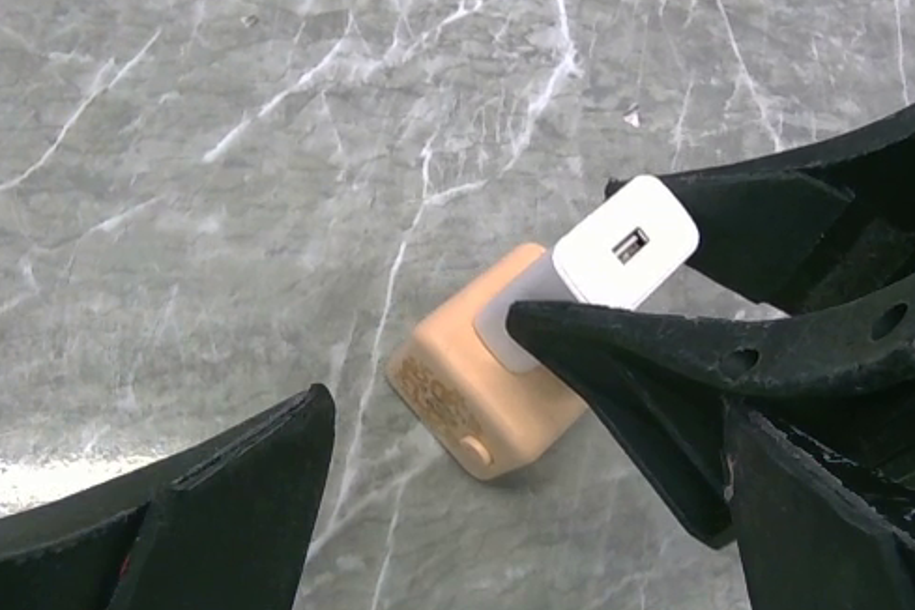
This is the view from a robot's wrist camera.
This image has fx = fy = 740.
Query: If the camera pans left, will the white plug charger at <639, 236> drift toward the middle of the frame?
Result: no
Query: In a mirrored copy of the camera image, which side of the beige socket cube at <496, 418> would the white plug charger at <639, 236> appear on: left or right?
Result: left
